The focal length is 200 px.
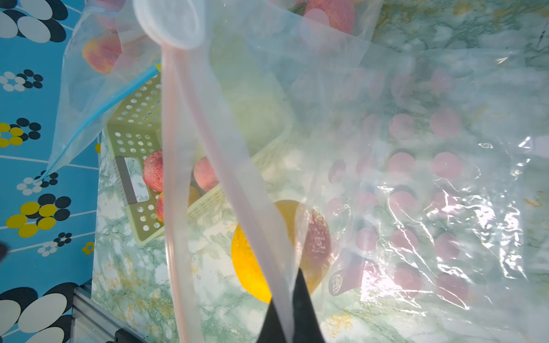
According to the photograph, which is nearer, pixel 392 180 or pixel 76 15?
pixel 392 180

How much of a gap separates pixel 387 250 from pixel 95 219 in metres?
0.691

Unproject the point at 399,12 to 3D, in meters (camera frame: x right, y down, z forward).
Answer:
(0.148, -0.176, 0.229)

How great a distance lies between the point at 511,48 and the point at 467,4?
6.2 centimetres

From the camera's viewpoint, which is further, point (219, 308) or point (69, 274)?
point (69, 274)

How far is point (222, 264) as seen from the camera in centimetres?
34.0

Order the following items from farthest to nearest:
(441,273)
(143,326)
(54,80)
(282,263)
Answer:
1. (54,80)
2. (143,326)
3. (441,273)
4. (282,263)

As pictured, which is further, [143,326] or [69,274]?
[69,274]

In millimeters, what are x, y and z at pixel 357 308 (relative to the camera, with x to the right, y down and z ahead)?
(102, 156, 249)

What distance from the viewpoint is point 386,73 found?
0.233 meters

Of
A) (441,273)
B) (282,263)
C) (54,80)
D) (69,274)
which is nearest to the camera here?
(282,263)

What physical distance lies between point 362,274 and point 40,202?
2.229 feet

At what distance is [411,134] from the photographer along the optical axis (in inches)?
8.81

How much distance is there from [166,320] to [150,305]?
50 millimetres

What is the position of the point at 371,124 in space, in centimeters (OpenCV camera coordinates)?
(11.7, -5.3, 23.9)

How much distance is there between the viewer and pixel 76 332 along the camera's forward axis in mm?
549

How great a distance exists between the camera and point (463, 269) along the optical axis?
0.204m

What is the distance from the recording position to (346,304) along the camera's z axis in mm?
256

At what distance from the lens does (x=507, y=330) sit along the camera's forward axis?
0.622 ft

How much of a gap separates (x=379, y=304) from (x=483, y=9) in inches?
12.56

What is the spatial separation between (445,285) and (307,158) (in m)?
0.197

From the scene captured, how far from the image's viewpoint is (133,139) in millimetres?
377

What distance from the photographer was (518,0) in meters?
0.184
